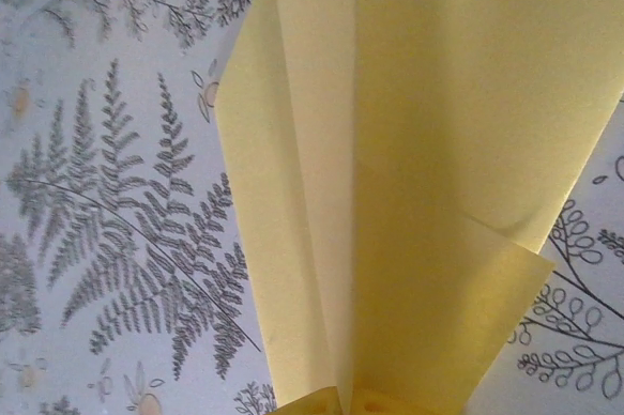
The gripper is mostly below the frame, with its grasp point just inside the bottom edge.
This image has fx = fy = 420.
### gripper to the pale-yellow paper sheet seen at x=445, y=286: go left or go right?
right

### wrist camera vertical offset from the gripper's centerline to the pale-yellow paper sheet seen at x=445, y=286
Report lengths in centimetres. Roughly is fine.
up: 3

